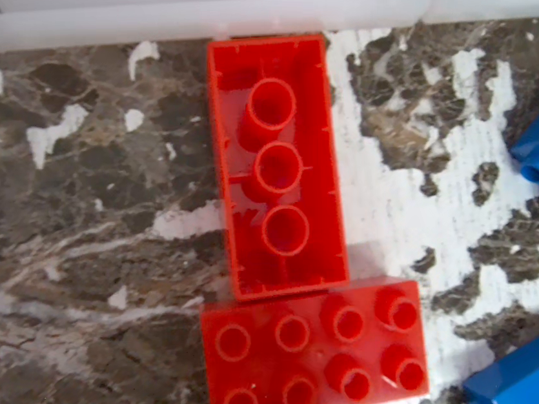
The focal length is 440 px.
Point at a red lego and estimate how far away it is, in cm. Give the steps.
Pixel: (315, 354)
Edges: (207, 370), (423, 336)
Apparent size = sqrt((423 - 207)^2 + (370 - 336)^2) = 219 px
True size: about 6.3 cm
Depth = focal length * true size / apparent size = 440 * 6.3 / 219 = 12.7 cm
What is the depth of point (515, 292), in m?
0.152
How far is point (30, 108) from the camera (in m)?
0.131
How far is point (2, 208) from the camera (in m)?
0.130
